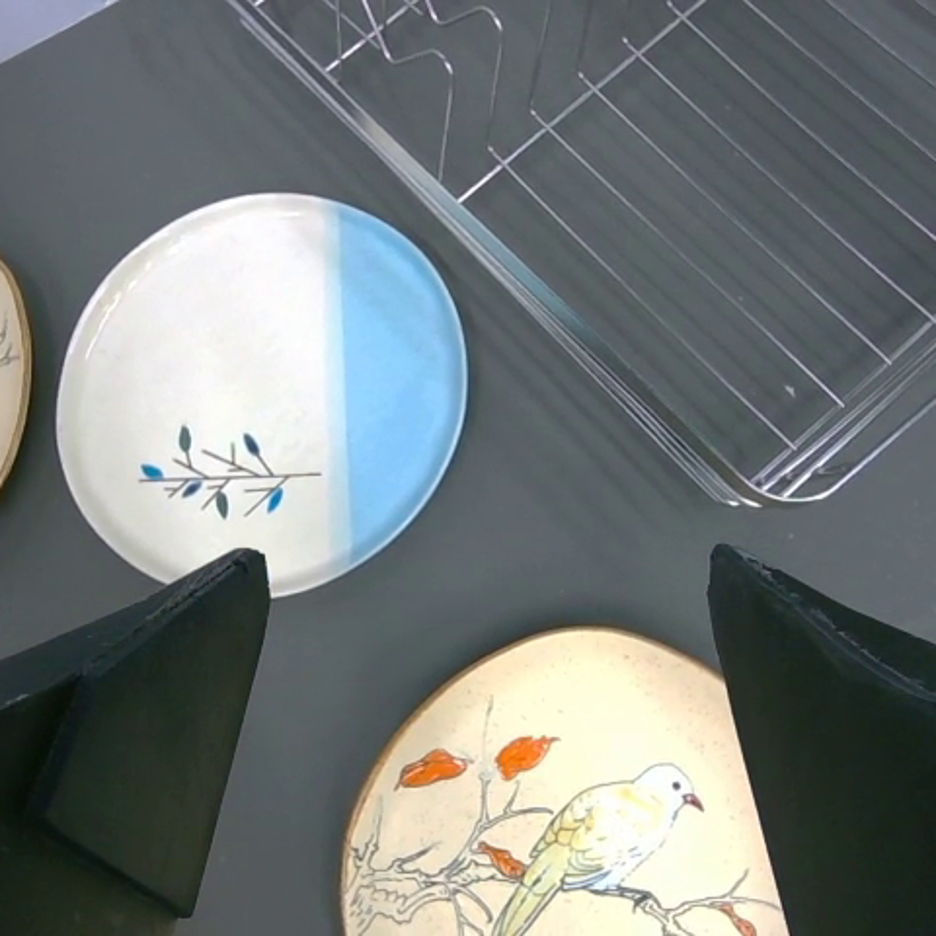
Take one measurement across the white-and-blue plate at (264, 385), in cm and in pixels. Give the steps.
Actual span: about 20.7 cm
Opposite edges: (63, 370), (463, 413)
Apparent span = sqrt((463 - 63)^2 + (413 - 370)^2) = 402 px
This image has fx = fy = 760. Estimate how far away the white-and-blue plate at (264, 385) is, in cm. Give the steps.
Depth = focal length * actual span / apparent span = 760 * 20.7 / 402 = 39.1 cm
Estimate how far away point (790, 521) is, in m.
0.35
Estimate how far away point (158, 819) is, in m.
0.10
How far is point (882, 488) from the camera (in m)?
0.35
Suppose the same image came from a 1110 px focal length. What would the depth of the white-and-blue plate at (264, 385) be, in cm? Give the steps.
Depth = focal length * actual span / apparent span = 1110 * 20.7 / 402 = 57.2 cm
